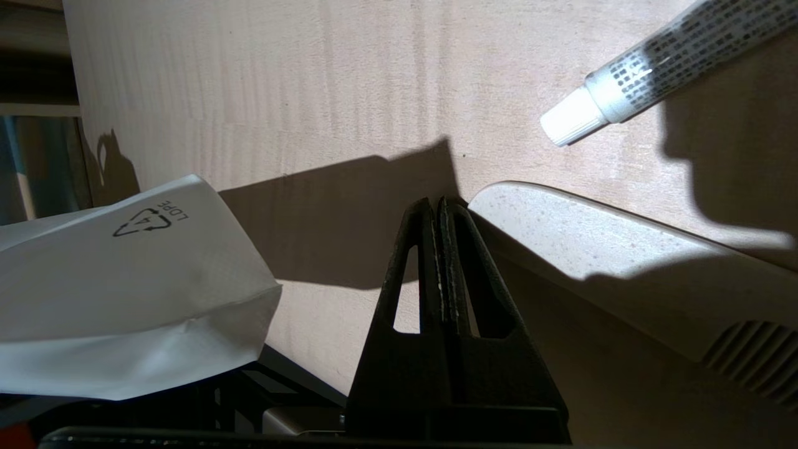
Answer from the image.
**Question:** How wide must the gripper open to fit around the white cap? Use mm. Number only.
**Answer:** 12

